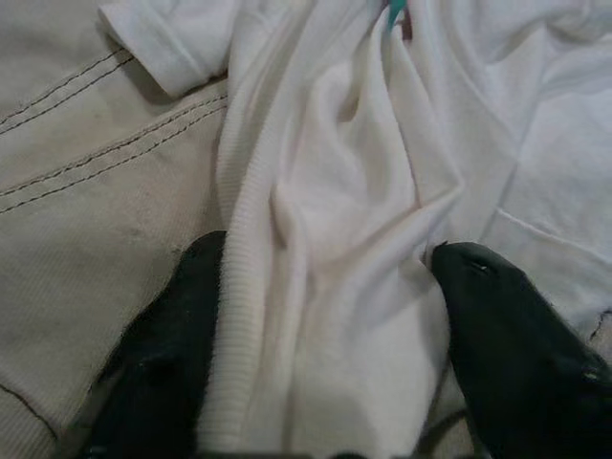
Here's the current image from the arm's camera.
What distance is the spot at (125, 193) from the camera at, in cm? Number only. 9.6
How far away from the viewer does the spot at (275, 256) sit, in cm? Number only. 7.8
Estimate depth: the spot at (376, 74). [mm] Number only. 102
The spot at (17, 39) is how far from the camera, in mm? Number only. 108
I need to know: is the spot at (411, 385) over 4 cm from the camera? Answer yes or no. Yes
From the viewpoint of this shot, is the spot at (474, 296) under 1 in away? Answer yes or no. No
